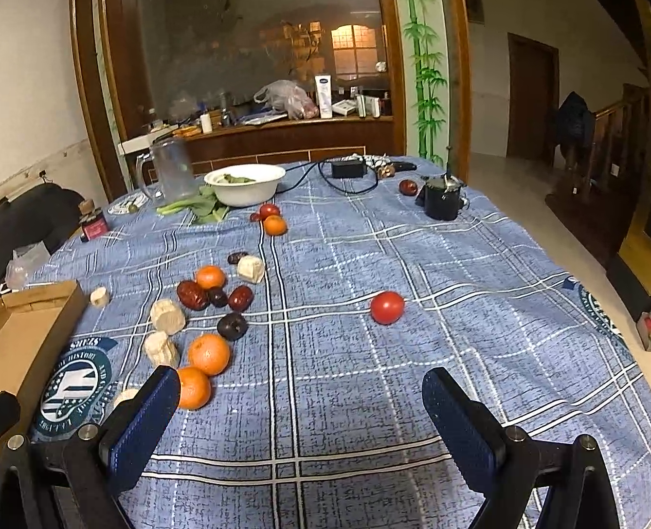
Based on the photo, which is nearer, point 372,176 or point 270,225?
point 270,225

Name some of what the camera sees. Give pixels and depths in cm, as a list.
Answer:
- lone tomato [386, 306]: 26.0 cm
- orange [192, 387]: 19.1 cm
- black pot [442, 197]: 42.5 cm

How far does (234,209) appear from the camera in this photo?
1.721ft

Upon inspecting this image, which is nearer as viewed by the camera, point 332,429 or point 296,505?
point 296,505

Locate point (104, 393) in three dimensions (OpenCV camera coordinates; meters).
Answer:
(-0.201, 0.117, 0.199)

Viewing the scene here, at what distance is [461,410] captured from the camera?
7.7 cm

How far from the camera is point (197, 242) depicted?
16.55 inches

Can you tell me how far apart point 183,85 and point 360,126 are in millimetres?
871

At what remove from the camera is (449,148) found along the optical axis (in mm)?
1095

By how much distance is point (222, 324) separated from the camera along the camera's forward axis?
10.19 inches

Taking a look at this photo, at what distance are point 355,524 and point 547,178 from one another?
4403mm

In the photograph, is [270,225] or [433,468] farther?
[270,225]

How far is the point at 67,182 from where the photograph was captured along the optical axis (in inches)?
45.58

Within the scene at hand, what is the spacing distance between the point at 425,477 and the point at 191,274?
33.2 centimetres

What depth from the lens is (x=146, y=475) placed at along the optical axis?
0.144m

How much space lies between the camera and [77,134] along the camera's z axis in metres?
1.183

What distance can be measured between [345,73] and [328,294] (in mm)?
1074

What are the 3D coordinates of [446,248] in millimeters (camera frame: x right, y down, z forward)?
(161, -23, 374)
